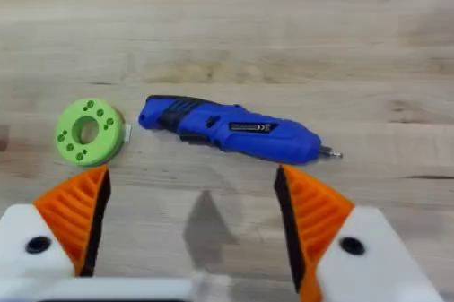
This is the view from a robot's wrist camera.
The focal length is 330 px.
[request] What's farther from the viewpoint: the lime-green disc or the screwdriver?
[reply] the lime-green disc
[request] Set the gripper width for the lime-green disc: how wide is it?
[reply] 9.1 cm
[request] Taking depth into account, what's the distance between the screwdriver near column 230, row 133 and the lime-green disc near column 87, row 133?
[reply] 20.0 cm
